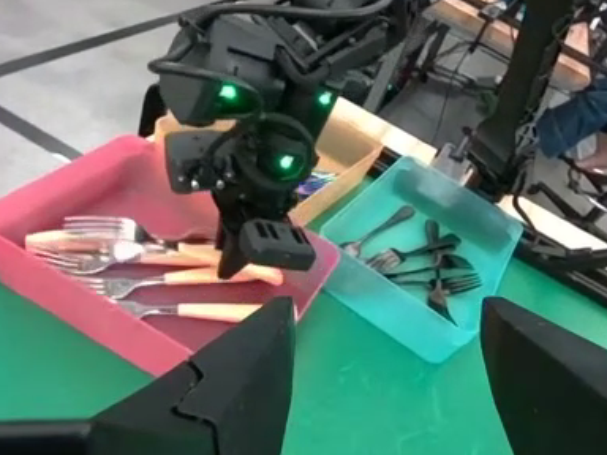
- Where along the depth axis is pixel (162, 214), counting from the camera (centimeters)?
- 55.9 centimeters
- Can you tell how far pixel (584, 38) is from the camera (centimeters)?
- 207.1 centimeters
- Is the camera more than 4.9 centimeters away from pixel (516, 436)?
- yep
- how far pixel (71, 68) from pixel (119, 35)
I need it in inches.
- 17.8 inches
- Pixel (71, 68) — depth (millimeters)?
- 2253 millimeters
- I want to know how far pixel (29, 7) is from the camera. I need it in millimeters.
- 2529 millimeters
